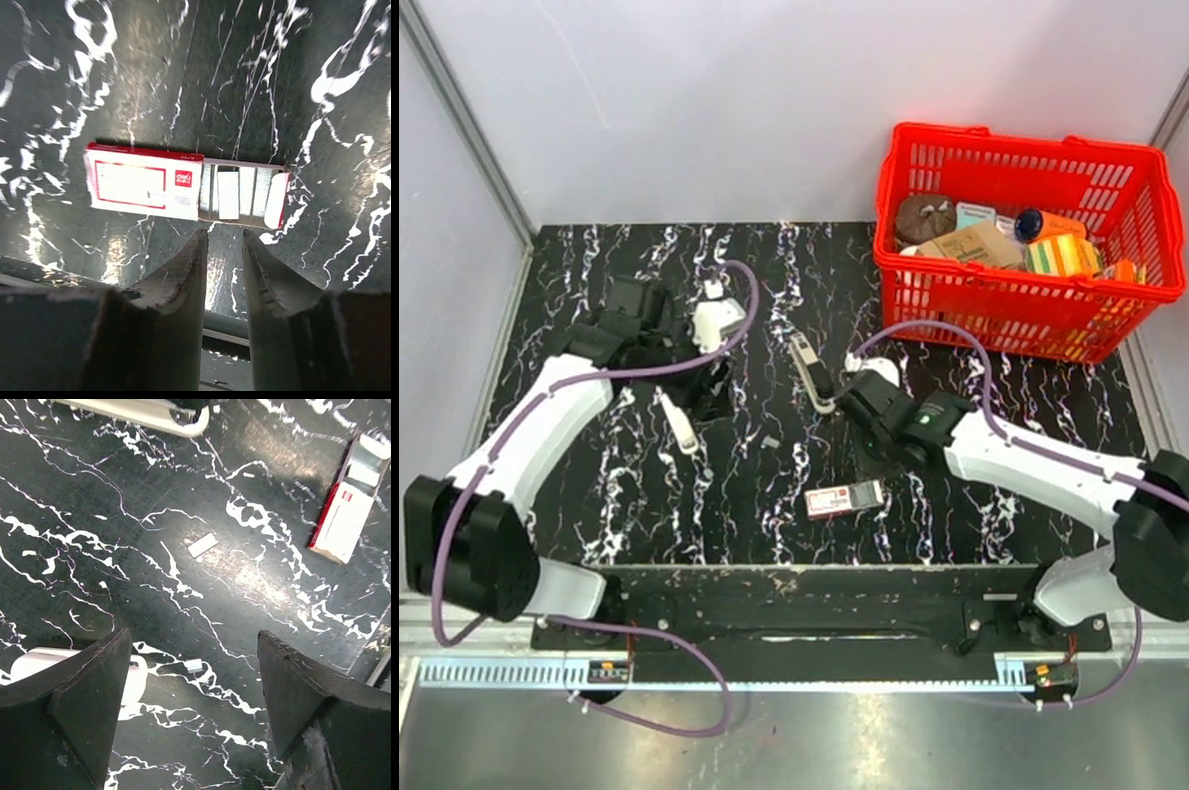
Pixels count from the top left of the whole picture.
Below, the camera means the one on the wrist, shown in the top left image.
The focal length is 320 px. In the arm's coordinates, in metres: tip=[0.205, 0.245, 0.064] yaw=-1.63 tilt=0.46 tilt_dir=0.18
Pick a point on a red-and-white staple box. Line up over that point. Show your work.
Red-and-white staple box: at (146, 183)
Spot straight below the gripper: (235, 200)
Gap right in the picture: about -0.052 m
Gap up in the picture: about 0.011 m
Picture right, in the arm's axes = (cos(yaw), sin(yaw)) = (cos(-1.63), sin(-1.63)) = (-0.059, -0.998)
Picture up, in the arm's axes = (-sin(yaw), cos(yaw)) = (0.998, -0.059)
Move = gap right * picture right + gap up * picture up = -0.052 * (-0.059, -0.998) + 0.011 * (0.998, -0.059) = (0.014, 0.051) m
Target = tip + move = (0.205, 0.245) + (0.014, 0.051) = (0.219, 0.296) m
Length of the move = sqrt(0.014^2 + 0.051^2) = 0.053 m
Already lined up (within 0.02 m)? 0.053 >= 0.02, so no
